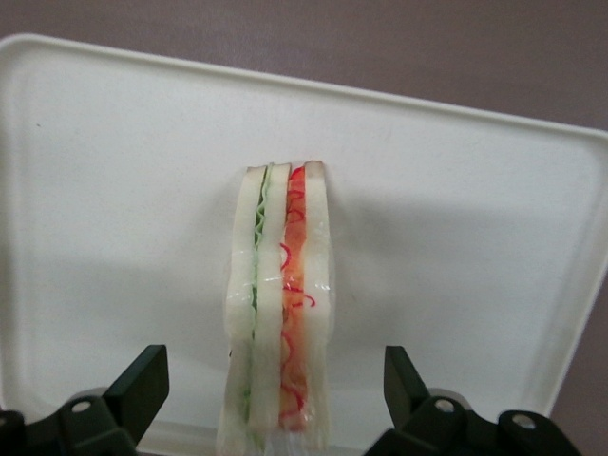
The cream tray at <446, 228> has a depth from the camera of 23.1 centimeters.
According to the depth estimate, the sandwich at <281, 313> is 16.9 centimeters from the camera.
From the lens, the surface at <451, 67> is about 20.8 centimeters away.
